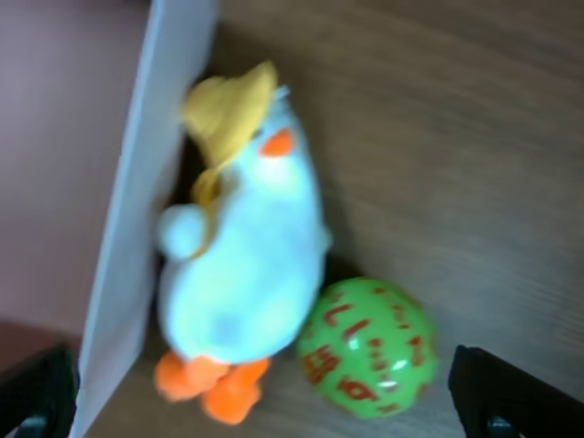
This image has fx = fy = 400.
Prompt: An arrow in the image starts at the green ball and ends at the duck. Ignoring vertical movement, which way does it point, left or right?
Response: Left.

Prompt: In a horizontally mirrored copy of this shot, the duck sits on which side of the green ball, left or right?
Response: Right.

